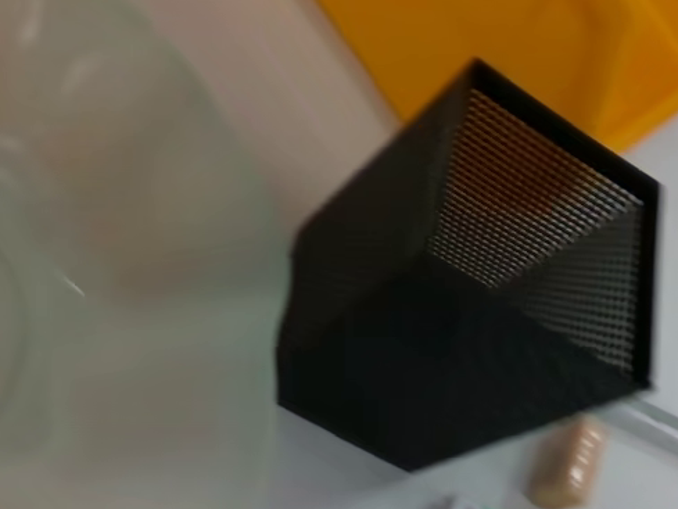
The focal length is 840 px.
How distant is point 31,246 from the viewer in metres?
0.27

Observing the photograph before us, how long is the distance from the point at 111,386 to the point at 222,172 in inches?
2.86

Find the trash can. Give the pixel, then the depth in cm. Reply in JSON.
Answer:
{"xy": [538, 17], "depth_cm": 30.1}

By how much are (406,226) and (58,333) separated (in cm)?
11.5

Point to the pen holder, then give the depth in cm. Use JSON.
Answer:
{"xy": [470, 280], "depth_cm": 20.4}

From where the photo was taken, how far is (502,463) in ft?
1.06

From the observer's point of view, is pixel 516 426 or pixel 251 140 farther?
pixel 251 140

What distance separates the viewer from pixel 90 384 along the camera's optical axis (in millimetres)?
254

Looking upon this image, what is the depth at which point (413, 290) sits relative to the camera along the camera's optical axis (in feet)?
0.70

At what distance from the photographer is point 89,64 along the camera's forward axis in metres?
0.26

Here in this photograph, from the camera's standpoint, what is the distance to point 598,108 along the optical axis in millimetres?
297

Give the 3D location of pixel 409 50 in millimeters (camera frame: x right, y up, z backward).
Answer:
(29, 84, -352)

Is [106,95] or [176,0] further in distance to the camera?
[176,0]

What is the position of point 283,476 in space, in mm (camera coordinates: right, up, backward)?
(-18, -74, -278)

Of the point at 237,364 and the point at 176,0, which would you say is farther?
the point at 176,0

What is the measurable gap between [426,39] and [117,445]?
20.0 centimetres

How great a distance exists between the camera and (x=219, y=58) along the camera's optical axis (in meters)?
0.34

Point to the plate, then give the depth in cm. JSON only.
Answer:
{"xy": [94, 294], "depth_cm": 26.8}

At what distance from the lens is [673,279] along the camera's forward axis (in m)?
0.42

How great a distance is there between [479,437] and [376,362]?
0.150 ft
